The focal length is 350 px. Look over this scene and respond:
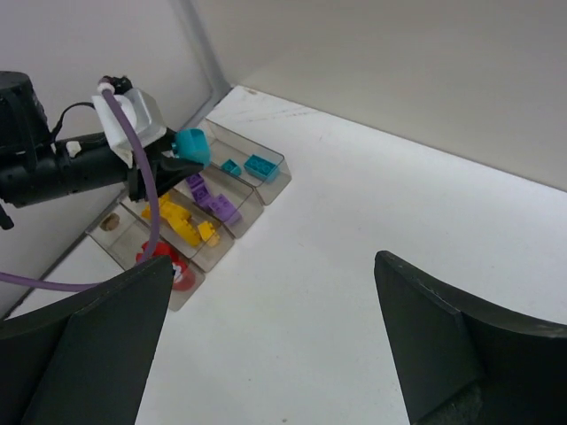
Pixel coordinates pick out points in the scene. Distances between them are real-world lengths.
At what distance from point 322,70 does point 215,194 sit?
304 millimetres

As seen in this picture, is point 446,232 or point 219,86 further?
point 219,86

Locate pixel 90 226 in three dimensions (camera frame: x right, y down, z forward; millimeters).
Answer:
(-414, 24, 739)

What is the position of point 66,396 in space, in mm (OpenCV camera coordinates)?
(-49, 41, 78)

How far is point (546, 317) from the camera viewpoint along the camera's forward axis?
0.429 m

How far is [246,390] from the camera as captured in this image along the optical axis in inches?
18.56

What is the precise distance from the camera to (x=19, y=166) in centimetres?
32.4

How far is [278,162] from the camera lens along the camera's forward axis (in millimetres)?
638

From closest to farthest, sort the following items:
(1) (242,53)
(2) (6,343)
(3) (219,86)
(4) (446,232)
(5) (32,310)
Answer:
(2) (6,343), (4) (446,232), (5) (32,310), (1) (242,53), (3) (219,86)

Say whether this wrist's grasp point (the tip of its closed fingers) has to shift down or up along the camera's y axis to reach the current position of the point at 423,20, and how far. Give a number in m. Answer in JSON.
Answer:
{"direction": "up", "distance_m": 0.272}

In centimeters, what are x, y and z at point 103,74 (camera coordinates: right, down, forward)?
(-36.7, -28.3, 69.9)

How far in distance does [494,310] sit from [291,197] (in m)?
0.547

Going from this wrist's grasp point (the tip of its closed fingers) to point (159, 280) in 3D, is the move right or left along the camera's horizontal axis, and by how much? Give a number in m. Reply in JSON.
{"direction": "left", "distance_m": 0.043}

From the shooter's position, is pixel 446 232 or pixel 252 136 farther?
pixel 252 136

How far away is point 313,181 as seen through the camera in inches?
24.95

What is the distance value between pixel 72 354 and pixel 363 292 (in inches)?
18.13

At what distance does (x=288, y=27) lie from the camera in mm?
610

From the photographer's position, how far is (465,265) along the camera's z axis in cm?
48.7

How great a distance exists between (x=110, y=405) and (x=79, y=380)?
20 mm

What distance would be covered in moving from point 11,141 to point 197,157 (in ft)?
0.618

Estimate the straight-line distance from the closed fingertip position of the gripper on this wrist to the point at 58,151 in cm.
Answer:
30.2

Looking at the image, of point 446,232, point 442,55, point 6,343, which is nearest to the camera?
point 6,343

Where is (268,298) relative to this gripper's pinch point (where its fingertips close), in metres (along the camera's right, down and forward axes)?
(-0.020, 0.109, 0.386)

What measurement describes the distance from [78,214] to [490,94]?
0.820 m

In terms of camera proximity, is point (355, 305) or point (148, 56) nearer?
point (355, 305)

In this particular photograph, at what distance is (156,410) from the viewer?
0.487 metres

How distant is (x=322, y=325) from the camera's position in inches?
19.43
